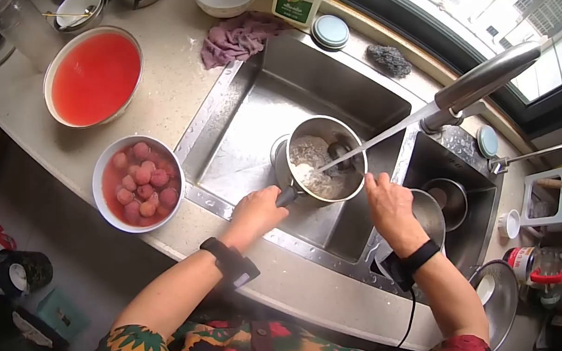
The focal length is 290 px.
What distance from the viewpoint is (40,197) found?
0.912m

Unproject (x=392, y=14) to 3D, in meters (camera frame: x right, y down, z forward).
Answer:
(0.282, -0.371, 0.565)

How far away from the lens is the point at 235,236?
1.227 feet

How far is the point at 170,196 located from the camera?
40.4 centimetres

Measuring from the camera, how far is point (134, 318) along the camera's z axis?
25.6cm

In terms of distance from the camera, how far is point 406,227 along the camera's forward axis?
400mm

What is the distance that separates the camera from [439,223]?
2.205 ft

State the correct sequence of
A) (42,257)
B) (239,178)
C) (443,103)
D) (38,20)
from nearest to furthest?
(443,103) < (38,20) < (239,178) < (42,257)

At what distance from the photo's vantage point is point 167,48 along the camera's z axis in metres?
0.496

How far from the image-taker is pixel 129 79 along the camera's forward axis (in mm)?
389

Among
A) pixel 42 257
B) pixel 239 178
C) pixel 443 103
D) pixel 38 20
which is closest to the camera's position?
pixel 443 103

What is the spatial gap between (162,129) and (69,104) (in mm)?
176

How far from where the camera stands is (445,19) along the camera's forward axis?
2.098 ft

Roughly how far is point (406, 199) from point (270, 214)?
8.49 inches

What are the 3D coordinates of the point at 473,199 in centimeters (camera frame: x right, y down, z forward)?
(54.2, 8.5, 66.2)

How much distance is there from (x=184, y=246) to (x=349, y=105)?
55.2cm

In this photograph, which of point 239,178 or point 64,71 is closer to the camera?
point 64,71

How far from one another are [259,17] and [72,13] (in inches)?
17.38

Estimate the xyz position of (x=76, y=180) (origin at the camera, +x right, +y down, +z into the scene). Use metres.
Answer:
(-0.370, 0.021, 0.424)

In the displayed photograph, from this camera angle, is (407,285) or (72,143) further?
(72,143)

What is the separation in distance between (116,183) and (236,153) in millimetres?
326

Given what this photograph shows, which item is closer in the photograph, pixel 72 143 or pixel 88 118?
pixel 88 118

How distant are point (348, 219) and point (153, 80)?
54.7 centimetres
